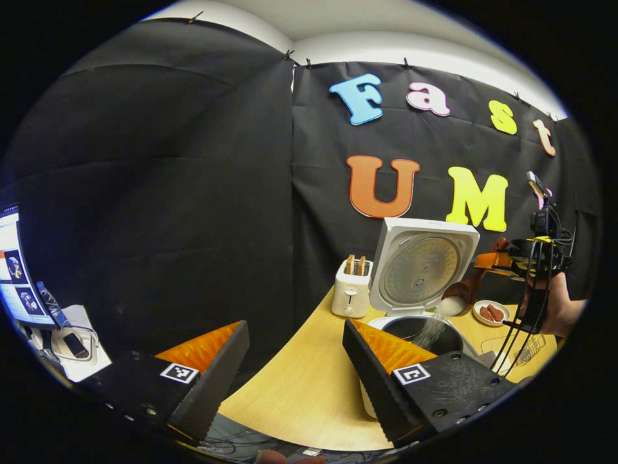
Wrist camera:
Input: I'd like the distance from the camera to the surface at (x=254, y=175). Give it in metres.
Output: 0.742 metres.
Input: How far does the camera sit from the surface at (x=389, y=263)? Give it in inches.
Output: 14.2 inches.
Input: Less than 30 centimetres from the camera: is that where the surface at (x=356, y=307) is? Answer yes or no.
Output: No.
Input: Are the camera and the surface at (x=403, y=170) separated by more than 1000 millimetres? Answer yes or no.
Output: No.
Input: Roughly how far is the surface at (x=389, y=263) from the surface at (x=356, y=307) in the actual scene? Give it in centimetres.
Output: 32.0 centimetres.
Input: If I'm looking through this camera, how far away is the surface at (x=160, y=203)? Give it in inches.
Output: 19.7 inches.
